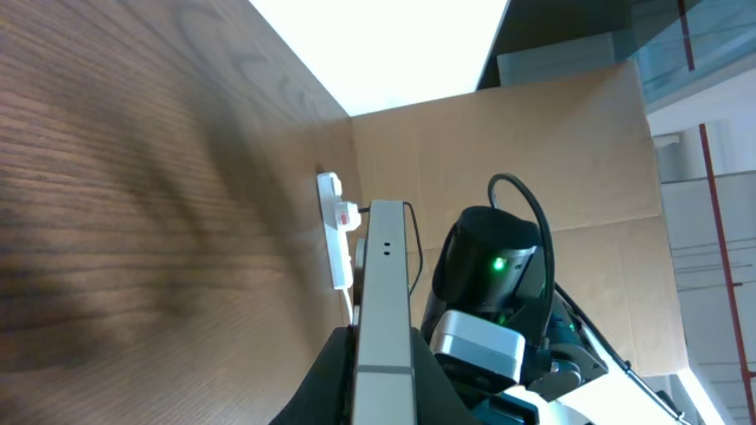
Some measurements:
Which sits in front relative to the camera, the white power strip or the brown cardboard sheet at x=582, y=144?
white power strip

